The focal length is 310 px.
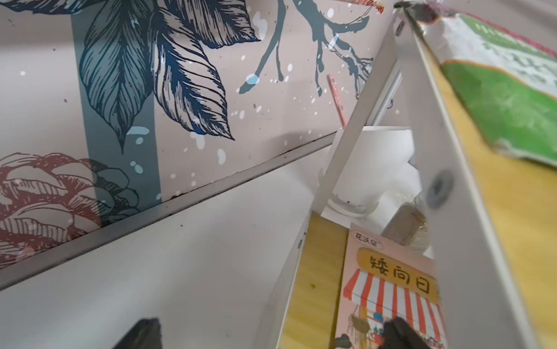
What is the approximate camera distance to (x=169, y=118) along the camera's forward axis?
16.67 inches

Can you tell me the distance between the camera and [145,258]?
388 mm

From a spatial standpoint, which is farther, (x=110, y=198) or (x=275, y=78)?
(x=275, y=78)

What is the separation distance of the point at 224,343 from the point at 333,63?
50.9cm

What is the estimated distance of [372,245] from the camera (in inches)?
11.51

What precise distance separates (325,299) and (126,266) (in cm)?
26.0

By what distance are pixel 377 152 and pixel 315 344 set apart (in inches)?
11.92

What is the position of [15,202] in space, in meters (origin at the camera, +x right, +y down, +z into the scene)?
(-0.288, 0.028, 0.335)

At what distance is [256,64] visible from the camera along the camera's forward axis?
48.2cm

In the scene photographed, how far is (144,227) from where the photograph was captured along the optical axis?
16.73 inches

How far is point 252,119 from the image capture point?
0.547m

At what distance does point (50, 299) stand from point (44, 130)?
167 millimetres

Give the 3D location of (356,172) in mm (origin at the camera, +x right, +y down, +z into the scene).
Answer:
(120, -4, 485)

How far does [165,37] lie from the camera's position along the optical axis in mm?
351

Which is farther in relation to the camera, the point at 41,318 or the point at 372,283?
the point at 41,318

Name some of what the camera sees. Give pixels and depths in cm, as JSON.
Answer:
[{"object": "pink seed bag", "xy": [390, 290], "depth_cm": 25.8}]

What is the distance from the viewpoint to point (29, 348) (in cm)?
29.6

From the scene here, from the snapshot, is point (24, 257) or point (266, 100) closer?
point (24, 257)
